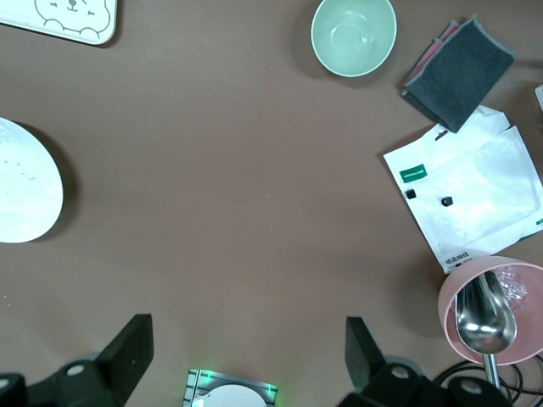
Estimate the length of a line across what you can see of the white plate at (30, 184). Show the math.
Actual size ~ 18.7 cm
Edges: (31, 134), (31, 239)
Size in pixels = 239 - 134 = 105 px
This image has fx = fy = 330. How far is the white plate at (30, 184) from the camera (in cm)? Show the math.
Distance = focal length * actual size / size in pixels = 330 * 18.7 / 105 = 58.8 cm
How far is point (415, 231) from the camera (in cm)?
59.7
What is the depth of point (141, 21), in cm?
51.2
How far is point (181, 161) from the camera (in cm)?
57.2
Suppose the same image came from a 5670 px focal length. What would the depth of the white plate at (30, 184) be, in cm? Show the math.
Distance = focal length * actual size / size in pixels = 5670 * 18.7 / 105 = 1009.8 cm
